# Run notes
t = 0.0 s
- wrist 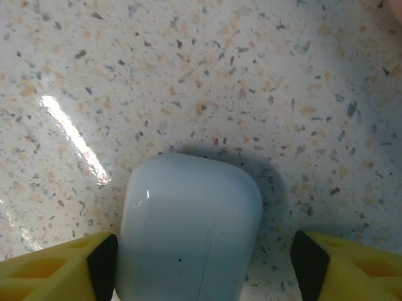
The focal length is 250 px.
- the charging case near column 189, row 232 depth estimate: 8 cm
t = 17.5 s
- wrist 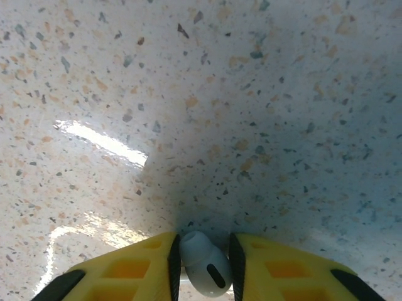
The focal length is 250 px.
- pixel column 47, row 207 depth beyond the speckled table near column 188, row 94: 2 cm
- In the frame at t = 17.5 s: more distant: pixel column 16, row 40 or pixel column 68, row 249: Pixel column 68, row 249
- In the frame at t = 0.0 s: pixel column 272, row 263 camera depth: 10 cm
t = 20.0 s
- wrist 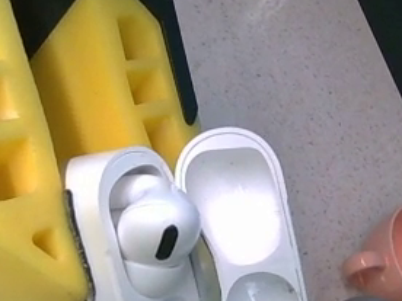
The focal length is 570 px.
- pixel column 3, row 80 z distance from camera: 10 cm
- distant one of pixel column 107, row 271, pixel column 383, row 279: Pixel column 383, row 279
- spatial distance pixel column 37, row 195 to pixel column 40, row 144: 1 cm
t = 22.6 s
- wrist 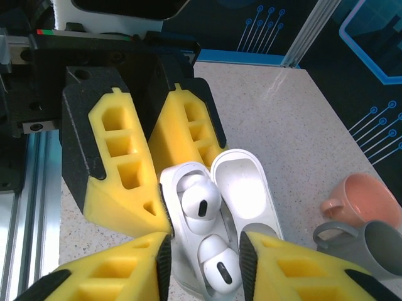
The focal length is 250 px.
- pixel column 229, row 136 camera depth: 55 cm
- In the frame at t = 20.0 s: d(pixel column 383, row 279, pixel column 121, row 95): 42 cm
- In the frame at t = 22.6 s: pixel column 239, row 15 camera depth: 68 cm
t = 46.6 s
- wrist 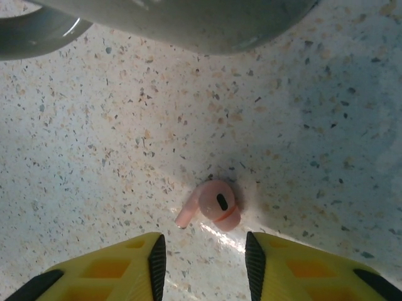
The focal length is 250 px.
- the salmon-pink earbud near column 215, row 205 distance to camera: 9 cm
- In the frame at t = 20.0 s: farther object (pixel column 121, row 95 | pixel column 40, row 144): Pixel column 121, row 95
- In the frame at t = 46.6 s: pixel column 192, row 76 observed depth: 10 cm
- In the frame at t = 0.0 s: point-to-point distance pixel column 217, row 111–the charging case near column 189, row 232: 4 cm
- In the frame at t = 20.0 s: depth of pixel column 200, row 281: 11 cm
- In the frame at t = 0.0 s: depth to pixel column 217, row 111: 9 cm
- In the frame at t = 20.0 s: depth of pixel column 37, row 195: 10 cm
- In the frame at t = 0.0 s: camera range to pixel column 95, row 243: 8 cm
